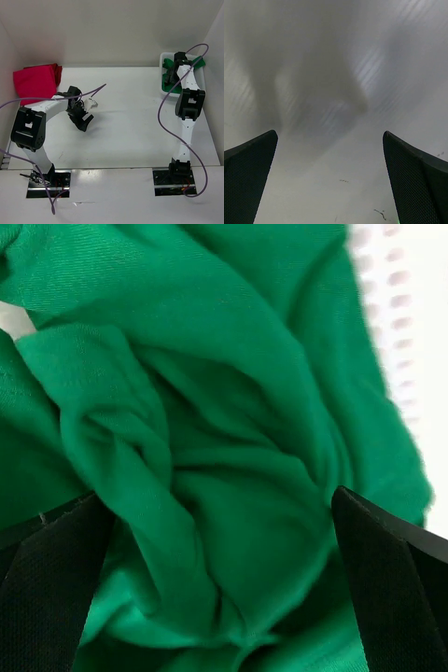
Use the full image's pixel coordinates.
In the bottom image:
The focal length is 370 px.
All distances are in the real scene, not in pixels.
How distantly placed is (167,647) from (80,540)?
65 mm

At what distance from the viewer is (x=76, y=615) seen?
11.5 cm

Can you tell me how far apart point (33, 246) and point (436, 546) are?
132mm

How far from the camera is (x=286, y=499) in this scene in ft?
0.453

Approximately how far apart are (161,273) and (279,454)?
7.0cm

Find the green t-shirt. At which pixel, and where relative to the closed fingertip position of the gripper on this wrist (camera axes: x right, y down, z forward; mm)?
[211, 392], offset (-4, -37, -21)

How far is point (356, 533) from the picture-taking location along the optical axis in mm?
117

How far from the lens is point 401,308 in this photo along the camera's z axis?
143 millimetres

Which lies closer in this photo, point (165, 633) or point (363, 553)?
point (363, 553)

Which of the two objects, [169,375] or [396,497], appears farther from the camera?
[396,497]

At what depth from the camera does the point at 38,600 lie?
0.094 metres

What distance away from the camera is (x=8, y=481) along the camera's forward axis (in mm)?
128

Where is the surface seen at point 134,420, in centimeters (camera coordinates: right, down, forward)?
(-2.8, -0.8, 11.4)

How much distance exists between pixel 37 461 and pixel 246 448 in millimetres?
73

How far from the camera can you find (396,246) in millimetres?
133

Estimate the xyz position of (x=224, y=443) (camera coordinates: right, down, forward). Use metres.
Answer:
(0.000, -0.002, 0.134)

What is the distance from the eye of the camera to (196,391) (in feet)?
0.411

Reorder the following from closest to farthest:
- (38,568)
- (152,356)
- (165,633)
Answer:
(38,568) → (152,356) → (165,633)
